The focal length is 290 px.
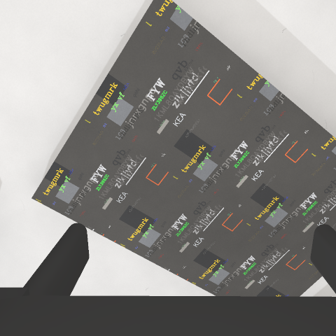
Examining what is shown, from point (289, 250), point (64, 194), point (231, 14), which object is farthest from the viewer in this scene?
point (289, 250)

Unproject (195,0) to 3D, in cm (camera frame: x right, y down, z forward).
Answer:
(1.6, -9.8, 16.9)

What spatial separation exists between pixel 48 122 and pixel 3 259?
0.12 meters

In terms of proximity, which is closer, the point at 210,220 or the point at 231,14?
the point at 231,14

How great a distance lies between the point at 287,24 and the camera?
17.5 centimetres

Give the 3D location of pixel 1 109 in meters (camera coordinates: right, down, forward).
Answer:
(-0.107, -0.038, 0.191)

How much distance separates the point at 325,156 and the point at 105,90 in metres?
0.15

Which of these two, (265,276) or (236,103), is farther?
(265,276)

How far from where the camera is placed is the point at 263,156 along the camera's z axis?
193 mm

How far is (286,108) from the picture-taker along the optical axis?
181 millimetres

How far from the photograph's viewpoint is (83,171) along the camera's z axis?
0.19 meters

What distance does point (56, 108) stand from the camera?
0.628 ft

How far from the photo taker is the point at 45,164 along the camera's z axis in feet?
0.68

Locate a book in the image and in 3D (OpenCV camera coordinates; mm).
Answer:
(209, 167), at (28, -1, 195)

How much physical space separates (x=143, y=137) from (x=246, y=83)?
72 mm

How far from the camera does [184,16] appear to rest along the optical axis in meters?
0.16

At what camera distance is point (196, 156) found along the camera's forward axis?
19.2 cm

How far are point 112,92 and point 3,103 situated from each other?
0.242 feet
